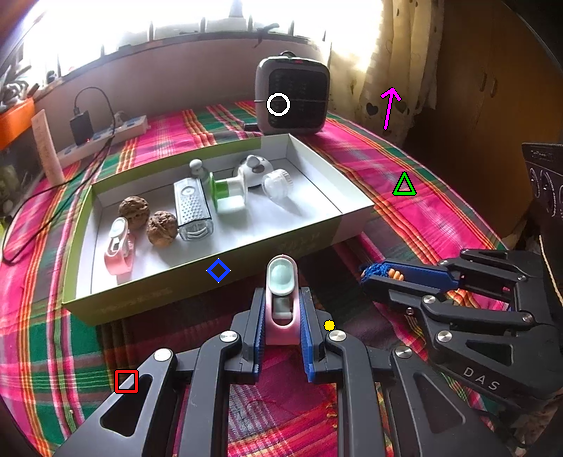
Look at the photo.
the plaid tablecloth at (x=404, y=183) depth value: 0.267 metres
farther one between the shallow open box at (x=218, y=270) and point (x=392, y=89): point (x=392, y=89)
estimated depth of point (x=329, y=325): 0.088 metres
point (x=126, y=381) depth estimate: 0.048 metres
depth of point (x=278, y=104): 0.277 metres
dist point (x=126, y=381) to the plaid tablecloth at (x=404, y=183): 0.342 metres
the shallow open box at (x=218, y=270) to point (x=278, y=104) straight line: 0.268 metres
